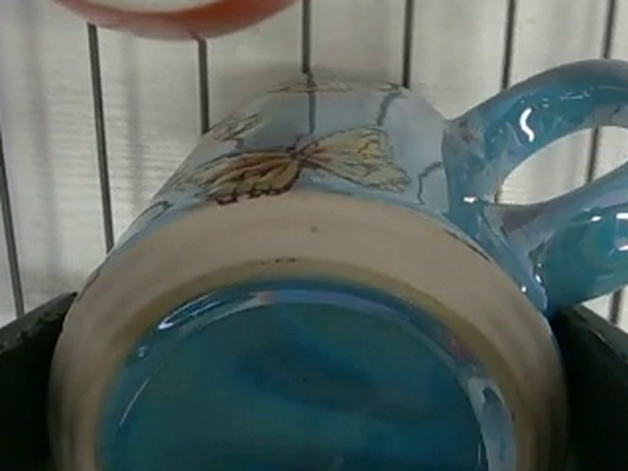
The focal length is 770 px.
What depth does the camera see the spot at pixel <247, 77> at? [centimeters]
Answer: 24.7
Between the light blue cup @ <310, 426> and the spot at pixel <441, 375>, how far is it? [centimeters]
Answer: 2.0
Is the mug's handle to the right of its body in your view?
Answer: Yes, the handle is on the right side.
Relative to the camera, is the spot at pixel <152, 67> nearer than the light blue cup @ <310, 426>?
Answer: no
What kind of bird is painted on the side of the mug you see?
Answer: It's a butterfly, not a bird.
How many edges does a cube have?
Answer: Twelve edges.
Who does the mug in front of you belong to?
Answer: Can't tell from the photo.
